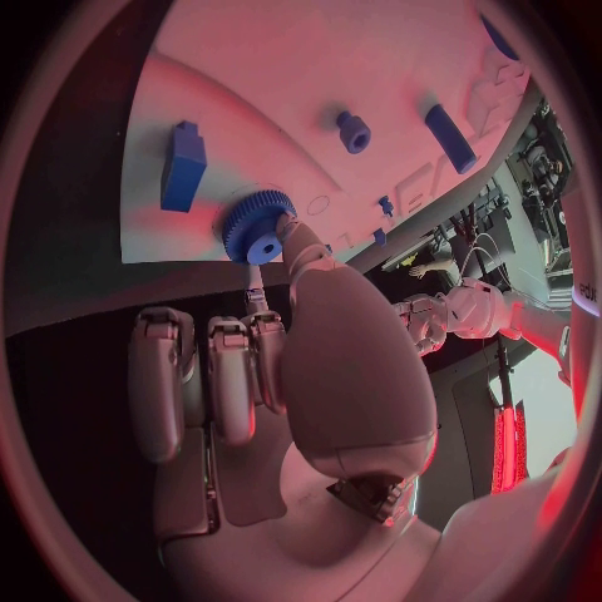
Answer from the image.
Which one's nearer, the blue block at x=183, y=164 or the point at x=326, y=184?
blue block at x=183, y=164
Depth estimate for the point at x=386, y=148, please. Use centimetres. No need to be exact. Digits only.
9
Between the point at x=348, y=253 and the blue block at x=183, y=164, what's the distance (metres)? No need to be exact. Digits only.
0.32
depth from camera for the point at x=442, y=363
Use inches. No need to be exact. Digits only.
81
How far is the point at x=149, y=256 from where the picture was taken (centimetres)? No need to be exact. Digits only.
10
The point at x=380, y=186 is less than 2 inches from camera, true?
no
